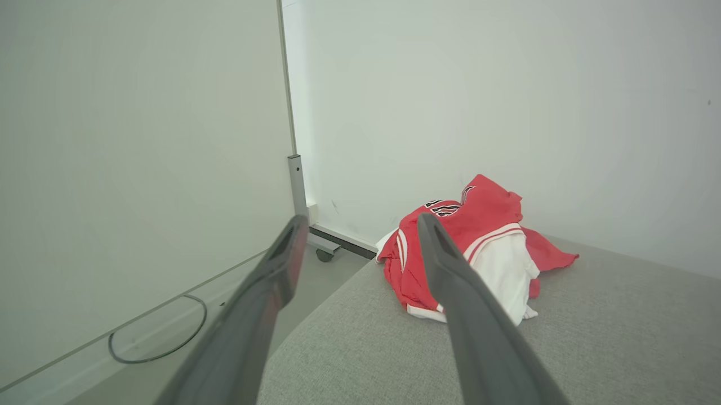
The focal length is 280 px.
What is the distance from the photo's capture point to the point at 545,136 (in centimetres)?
57.8

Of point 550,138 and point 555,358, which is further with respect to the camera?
point 550,138

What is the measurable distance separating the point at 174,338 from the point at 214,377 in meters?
0.874

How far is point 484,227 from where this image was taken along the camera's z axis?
35.7 cm

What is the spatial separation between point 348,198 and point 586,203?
2.196 ft

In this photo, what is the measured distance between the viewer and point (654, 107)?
1.514ft

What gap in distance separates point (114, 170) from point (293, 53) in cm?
61.9

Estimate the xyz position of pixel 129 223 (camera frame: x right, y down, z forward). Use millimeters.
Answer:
(-541, 18, 617)

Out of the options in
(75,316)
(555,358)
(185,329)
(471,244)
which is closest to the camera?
(555,358)

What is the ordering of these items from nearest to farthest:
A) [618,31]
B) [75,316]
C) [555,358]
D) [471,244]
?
[555,358] < [471,244] < [618,31] < [75,316]

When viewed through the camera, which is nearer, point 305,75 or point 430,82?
point 430,82

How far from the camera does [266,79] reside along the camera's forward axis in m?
0.800

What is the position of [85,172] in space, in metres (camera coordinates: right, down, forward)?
(-0.567, -0.088, 0.535)

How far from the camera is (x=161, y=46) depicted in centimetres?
58.5

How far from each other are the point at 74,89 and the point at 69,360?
603 millimetres

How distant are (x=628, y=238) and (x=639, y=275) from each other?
24.6 centimetres

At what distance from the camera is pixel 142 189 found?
623 mm

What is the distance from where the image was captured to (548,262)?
372mm

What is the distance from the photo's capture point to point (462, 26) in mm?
605

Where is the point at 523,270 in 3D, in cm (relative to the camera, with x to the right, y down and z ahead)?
(18.6, 6.3, 30.8)

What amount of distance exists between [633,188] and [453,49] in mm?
483

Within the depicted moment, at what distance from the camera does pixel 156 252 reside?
26.64 inches

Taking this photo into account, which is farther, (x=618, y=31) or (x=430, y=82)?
(x=430, y=82)
